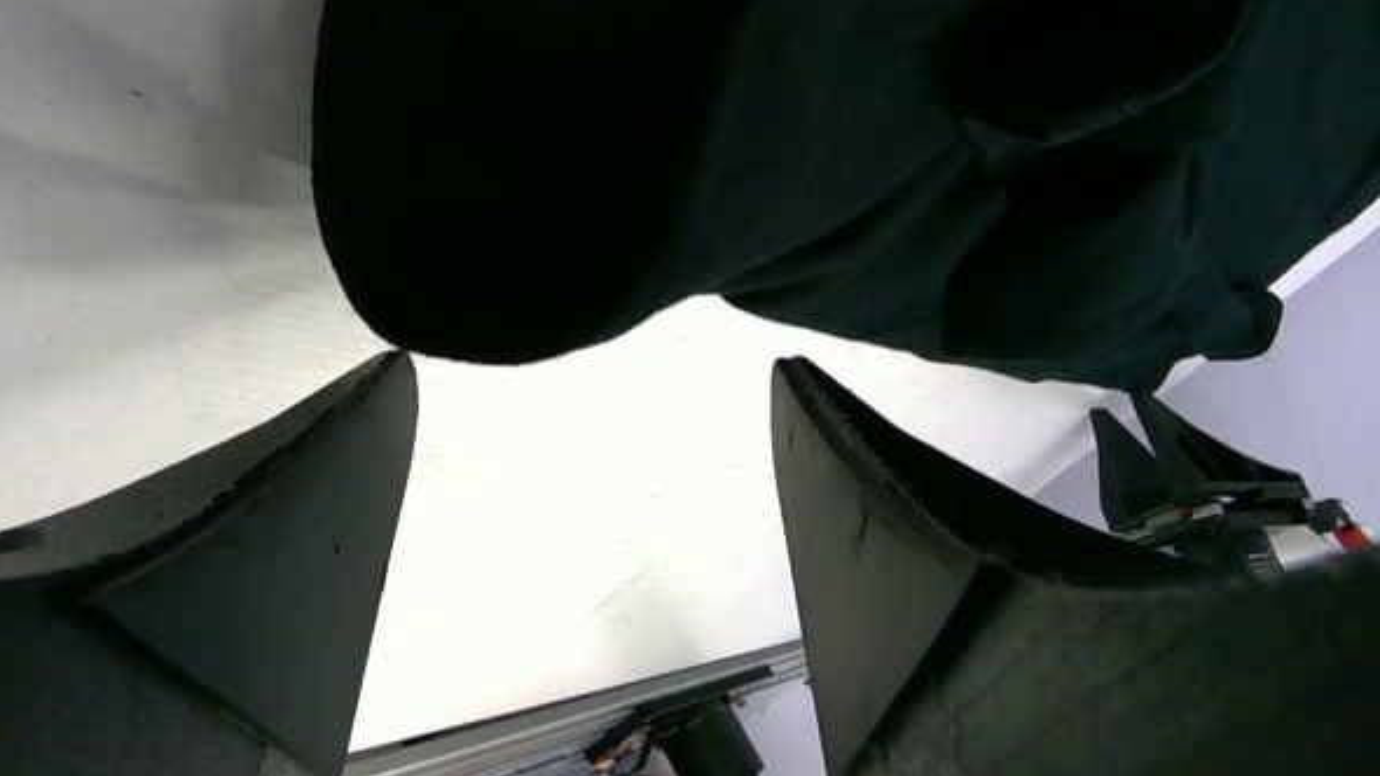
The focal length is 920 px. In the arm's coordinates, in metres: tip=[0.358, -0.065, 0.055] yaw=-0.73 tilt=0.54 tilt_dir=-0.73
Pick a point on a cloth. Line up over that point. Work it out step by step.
Cloth: pixel (936, 26)
Where the gripper would land: (486, 205)
Gap right in the picture: about 0.088 m
Gap up in the picture: about 0.021 m
Picture right, in the arm's axes = (cos(yaw), sin(yaw)) = (cos(-0.73), sin(-0.73)) = (0.745, -0.667)
Picture up, in the arm's axes = (-sin(yaw), cos(yaw)) = (0.667, 0.745)
Move = gap right * picture right + gap up * picture up = 0.088 * (0.745, -0.667) + 0.021 * (0.667, 0.745) = (0.080, -0.043) m
Target = tip + move = (0.358, -0.065) + (0.080, -0.043) = (0.438, -0.108) m
Distance to move = sqrt(0.080^2 + (-0.043)^2) = 0.091 m
Already lined up (within 0.02 m)? 0.091 >= 0.02, so no
